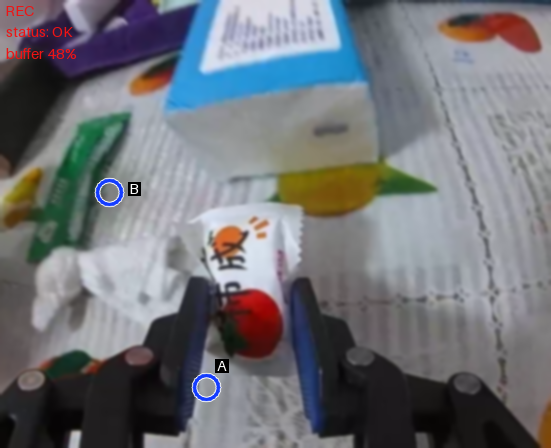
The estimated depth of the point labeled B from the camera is 208 millimeters.
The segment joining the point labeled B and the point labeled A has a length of 137 millimeters.
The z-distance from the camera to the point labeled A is 137 millimeters.
